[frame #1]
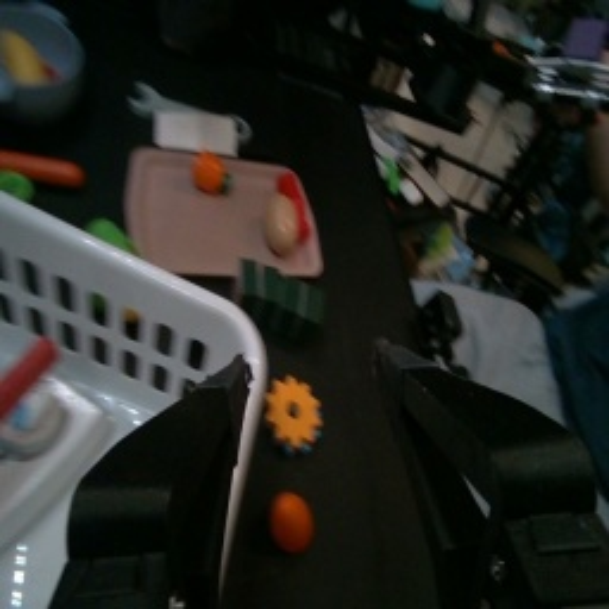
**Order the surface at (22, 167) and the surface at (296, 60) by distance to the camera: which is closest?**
Of the two, the surface at (22, 167) and the surface at (296, 60), the one nearest the camera is the surface at (22, 167).

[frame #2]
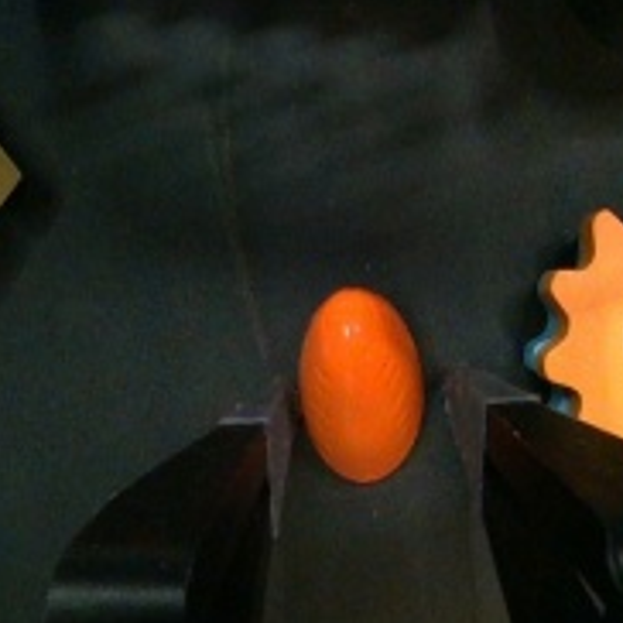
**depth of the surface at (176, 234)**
The camera sees the surface at (176, 234) at a depth of 15.3 cm.

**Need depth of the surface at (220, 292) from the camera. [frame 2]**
The range from the camera to the surface at (220, 292) is 15.1 cm.

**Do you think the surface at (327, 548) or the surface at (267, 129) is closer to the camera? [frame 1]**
When the surface at (327, 548) and the surface at (267, 129) are compared by distance to the camera, the closer is the surface at (327, 548).

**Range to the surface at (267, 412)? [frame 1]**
Measured from the camera, the surface at (267, 412) is 33.4 cm away.

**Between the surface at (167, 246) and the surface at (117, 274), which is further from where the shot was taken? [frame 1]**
Of the pair the surface at (117, 274) and the surface at (167, 246), the one farther out is the surface at (167, 246).

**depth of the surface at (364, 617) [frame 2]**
The distance between the lens and the surface at (364, 617) is 14.5 cm.

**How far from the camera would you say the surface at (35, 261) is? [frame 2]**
The z-distance from the camera to the surface at (35, 261) is 15.9 cm.

